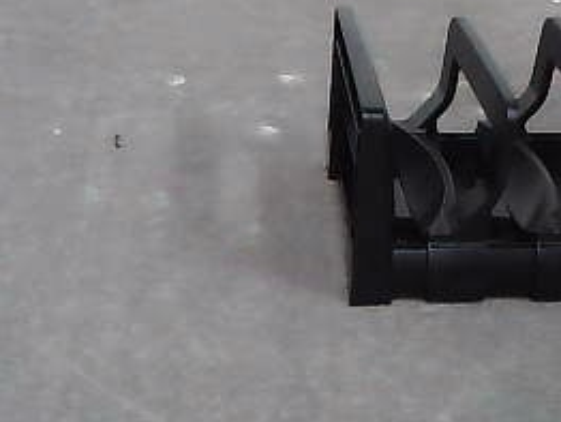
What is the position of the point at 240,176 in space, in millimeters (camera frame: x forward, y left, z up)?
(455, 18, 16)

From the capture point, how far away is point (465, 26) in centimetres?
42.3

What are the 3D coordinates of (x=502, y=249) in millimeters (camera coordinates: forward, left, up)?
(365, -84, -15)

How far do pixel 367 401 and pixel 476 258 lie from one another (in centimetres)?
7.9

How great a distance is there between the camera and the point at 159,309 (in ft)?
1.186

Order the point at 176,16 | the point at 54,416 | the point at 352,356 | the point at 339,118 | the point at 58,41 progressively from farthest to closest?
1. the point at 176,16
2. the point at 58,41
3. the point at 339,118
4. the point at 352,356
5. the point at 54,416

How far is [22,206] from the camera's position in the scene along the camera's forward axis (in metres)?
0.425

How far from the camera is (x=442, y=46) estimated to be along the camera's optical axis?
61.7 centimetres

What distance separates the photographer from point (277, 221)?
42.0cm

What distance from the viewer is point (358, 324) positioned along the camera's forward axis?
14.04 inches

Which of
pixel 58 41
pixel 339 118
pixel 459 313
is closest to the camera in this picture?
pixel 459 313

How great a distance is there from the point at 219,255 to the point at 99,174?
8.9 centimetres

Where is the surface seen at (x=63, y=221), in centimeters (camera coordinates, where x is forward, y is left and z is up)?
(41.5, 9.2, -0.5)

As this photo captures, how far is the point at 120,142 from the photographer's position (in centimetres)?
48.4

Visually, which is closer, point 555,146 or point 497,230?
point 497,230

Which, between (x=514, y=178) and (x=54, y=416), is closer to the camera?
(x=54, y=416)

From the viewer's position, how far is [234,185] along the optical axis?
449 millimetres

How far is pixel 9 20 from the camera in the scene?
2.078ft

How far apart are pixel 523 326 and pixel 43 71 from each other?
1.063ft

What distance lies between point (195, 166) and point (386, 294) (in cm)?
13.8

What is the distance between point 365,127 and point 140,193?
137 mm

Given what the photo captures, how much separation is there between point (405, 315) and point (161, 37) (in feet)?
1.033

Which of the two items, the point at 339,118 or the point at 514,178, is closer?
the point at 514,178
